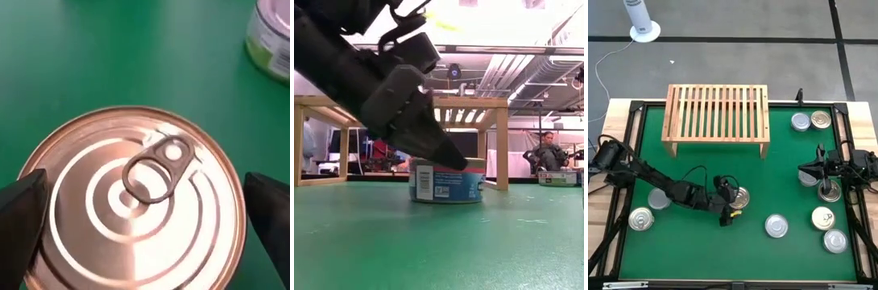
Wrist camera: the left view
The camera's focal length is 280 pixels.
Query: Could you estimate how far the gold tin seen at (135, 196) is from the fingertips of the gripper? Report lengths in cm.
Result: ~1.4 cm
